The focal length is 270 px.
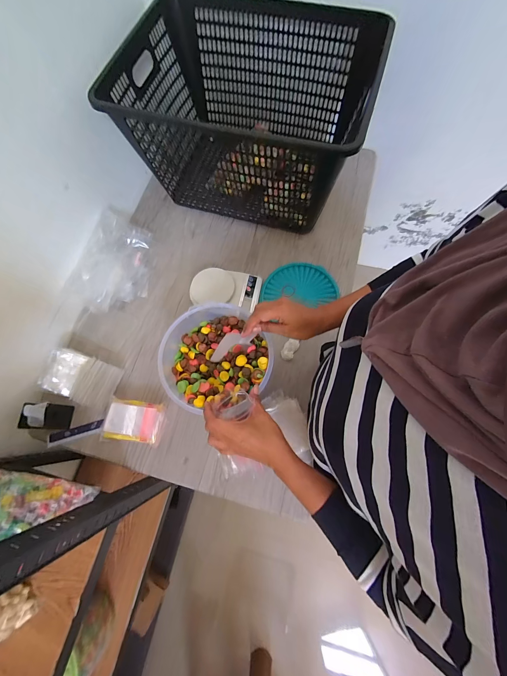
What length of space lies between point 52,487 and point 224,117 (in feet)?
3.492

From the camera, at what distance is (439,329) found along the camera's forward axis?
22.4cm

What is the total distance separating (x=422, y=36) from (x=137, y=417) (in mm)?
1105

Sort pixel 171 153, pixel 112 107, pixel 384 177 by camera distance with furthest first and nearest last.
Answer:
1. pixel 384 177
2. pixel 171 153
3. pixel 112 107

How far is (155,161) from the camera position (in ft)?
2.153

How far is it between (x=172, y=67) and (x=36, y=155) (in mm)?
579

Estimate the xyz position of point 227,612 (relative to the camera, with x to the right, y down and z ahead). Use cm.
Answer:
(-13.3, 142.6, 142.1)

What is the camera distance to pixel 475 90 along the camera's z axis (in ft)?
2.297

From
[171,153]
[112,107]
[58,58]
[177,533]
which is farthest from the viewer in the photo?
[177,533]

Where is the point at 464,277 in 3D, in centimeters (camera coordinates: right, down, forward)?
(17.3, -5.0, 21.9)

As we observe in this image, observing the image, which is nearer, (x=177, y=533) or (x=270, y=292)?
(x=270, y=292)

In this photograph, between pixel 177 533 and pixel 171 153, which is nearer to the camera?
pixel 171 153

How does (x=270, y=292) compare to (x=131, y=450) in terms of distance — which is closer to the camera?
(x=131, y=450)

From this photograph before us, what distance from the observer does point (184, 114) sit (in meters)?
0.803

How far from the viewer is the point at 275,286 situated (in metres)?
0.745

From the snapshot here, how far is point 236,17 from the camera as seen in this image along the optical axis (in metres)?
0.653

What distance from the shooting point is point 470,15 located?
0.568 m

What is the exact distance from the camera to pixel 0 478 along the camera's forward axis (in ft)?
1.542

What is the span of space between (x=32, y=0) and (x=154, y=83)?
0.354 m

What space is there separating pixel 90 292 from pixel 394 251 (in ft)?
4.252

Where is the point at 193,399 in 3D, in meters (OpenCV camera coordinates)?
(-0.111, 0.115, 0.509)

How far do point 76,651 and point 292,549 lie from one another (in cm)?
165.1

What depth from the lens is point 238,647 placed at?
1308 mm
